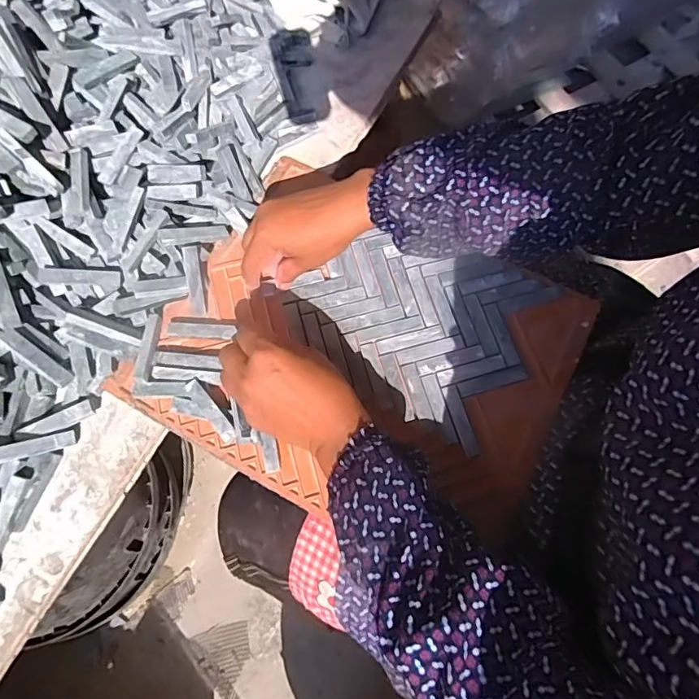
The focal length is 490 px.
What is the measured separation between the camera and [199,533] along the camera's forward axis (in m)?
0.837

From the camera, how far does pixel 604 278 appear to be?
50.4 centimetres

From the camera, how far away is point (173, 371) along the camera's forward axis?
0.429m

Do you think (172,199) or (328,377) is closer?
(328,377)

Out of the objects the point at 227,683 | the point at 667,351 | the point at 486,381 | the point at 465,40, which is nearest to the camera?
the point at 667,351

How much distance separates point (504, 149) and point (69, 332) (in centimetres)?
38.4

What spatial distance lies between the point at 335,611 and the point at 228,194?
394mm

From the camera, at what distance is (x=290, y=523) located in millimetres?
450

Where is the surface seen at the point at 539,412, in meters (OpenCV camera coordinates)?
(0.172, 0.057, 0.435)

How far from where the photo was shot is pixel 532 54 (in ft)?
3.112

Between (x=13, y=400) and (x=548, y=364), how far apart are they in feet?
1.540

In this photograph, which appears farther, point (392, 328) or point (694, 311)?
point (392, 328)

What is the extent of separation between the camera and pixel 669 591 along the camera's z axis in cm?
19.8

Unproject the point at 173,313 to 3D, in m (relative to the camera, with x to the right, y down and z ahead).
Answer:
(-0.165, -0.034, 0.463)

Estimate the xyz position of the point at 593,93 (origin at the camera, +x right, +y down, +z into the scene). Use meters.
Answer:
(0.562, -0.590, 1.096)

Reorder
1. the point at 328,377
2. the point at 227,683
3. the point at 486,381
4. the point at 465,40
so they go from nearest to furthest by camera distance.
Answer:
the point at 328,377
the point at 486,381
the point at 227,683
the point at 465,40

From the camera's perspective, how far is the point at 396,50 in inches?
22.95

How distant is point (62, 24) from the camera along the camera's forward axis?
46.0 cm

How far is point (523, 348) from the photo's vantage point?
1.481 feet

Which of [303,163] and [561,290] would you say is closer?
[561,290]

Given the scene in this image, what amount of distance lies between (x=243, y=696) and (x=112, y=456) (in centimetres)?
52.3

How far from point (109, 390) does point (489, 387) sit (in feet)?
1.102

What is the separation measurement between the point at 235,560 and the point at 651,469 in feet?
1.284
